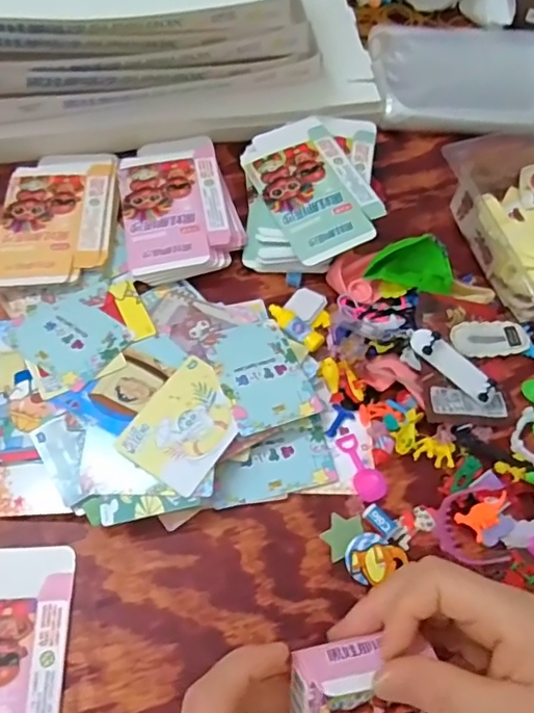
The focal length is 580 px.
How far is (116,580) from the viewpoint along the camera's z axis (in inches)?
14.46

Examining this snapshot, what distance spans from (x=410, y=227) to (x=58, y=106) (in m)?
0.320

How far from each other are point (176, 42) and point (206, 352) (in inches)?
10.11

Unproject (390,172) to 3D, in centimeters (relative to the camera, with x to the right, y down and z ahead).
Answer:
(11.5, -17.2, 54.5)

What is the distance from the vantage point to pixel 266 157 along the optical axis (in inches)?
19.55

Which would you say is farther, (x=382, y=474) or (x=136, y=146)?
(x=136, y=146)

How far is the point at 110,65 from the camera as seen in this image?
0.478 m

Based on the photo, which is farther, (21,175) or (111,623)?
(21,175)

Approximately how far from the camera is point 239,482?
1.299 feet

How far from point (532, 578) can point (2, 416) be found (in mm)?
366

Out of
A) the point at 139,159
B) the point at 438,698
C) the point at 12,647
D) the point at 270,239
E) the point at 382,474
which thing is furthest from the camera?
the point at 139,159

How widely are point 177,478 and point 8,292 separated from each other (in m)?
0.210

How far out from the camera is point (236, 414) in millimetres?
397

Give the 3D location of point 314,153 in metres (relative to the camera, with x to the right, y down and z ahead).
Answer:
(0.040, -0.173, 0.496)

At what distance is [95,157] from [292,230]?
199mm

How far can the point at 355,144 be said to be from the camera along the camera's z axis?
51.2cm

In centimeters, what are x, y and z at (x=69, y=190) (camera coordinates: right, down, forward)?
(-16.8, -14.0, 49.4)

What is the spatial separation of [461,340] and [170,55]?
32.8 cm

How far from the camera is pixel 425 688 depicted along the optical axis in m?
0.250

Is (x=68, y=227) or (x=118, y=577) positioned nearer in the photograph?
(x=118, y=577)

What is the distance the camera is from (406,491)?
405mm

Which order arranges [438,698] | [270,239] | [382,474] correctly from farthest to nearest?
[270,239]
[382,474]
[438,698]

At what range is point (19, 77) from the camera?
0.471 metres
